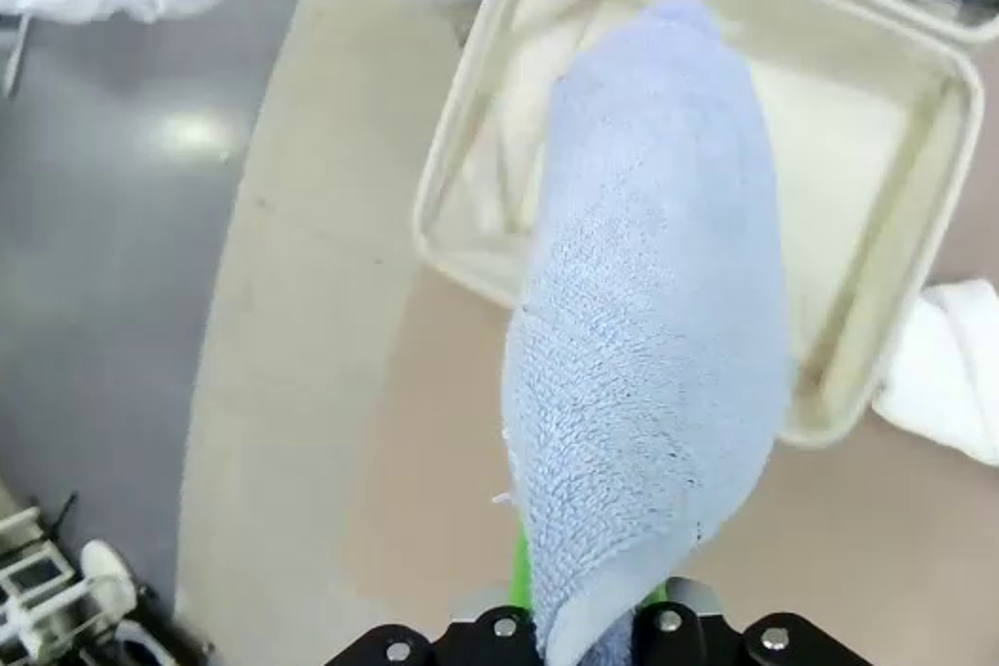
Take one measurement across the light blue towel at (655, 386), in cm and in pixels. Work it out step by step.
Real size ≈ 6.4 cm
Edge pixels: (503, 386), (789, 386)
Size in the image = 789 - 503 = 286 px
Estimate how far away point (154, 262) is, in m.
1.859
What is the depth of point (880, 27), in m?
0.292
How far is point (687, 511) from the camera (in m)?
0.122
